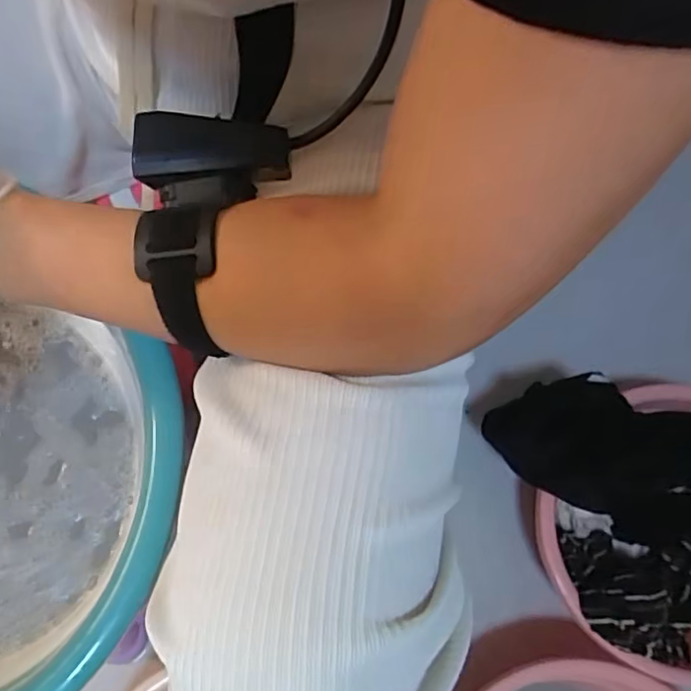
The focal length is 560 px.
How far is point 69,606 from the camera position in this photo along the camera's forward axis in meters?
0.342

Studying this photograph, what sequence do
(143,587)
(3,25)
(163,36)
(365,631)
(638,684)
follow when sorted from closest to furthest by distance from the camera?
1. (365,631)
2. (143,587)
3. (163,36)
4. (3,25)
5. (638,684)

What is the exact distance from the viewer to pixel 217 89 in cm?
35.2

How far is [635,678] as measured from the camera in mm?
600

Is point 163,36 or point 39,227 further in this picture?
point 163,36

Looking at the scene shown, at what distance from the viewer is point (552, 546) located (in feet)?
2.016

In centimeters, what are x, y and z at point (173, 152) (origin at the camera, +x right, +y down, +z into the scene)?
(-7.8, -8.2, 25.6)

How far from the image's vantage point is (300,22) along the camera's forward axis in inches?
12.72

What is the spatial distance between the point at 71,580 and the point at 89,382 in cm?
14.7

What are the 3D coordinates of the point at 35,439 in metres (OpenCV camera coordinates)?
(-0.233, 0.070, 0.384)

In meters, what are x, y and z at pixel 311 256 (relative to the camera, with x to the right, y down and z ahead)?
(-0.015, -0.031, 0.220)

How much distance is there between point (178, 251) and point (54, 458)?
0.792ft

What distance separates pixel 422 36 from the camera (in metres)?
0.186

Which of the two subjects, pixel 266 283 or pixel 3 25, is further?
pixel 3 25

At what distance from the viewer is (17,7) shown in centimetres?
38.8

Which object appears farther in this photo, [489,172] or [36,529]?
[36,529]

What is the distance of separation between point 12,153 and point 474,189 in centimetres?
36.8

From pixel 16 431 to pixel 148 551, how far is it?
17.6cm

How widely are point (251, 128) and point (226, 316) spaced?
3.37 inches

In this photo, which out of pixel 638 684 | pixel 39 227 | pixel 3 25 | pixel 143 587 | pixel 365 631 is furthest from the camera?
pixel 638 684

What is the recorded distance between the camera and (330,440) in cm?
22.3

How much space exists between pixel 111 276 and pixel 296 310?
0.270 feet

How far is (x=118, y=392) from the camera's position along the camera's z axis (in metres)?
0.403
